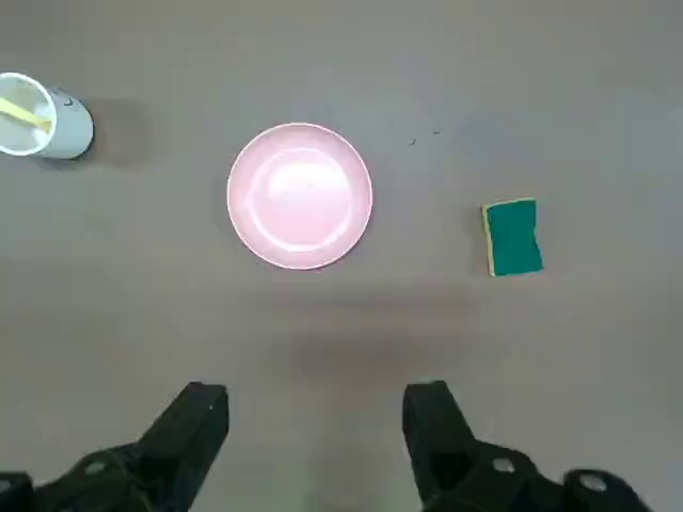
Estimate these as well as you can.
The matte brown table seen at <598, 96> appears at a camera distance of 56 cm.
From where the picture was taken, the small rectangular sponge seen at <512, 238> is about 57 cm away.
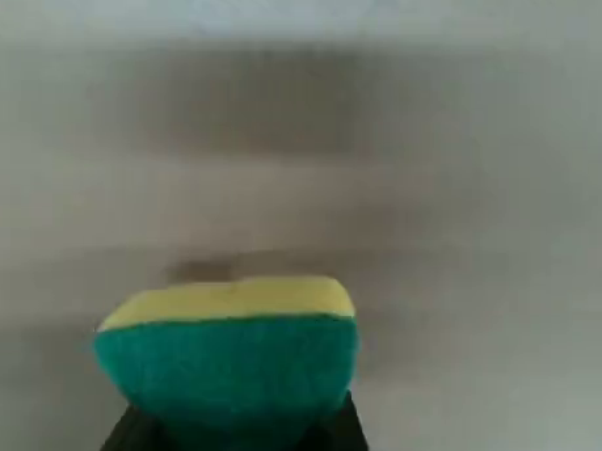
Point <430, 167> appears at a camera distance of 17 cm.
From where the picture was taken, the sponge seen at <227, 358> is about 12 cm away.
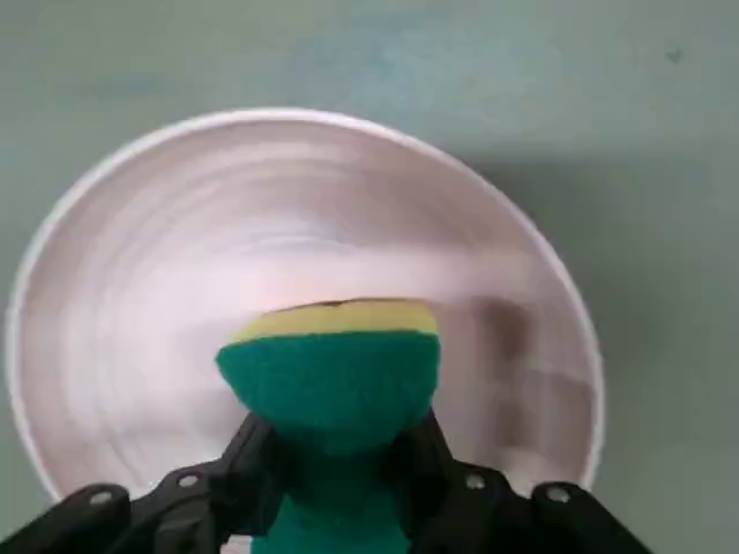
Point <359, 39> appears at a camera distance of 14 cm.
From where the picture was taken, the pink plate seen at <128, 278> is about 16 cm away.
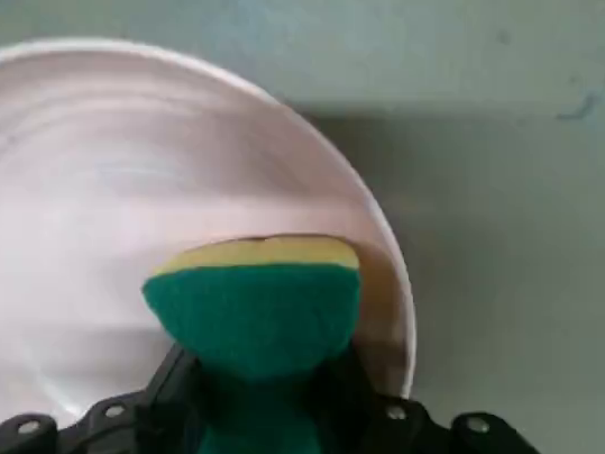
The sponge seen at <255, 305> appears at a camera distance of 12 cm.
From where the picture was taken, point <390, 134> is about 15 cm away.
